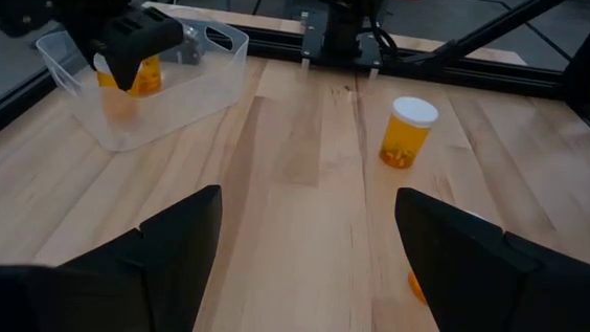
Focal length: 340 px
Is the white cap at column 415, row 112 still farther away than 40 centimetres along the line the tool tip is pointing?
nope
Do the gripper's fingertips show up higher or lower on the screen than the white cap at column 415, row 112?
lower
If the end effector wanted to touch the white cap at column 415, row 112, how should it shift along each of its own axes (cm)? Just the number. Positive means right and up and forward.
(+12, -3, +24)
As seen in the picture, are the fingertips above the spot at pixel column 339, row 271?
yep
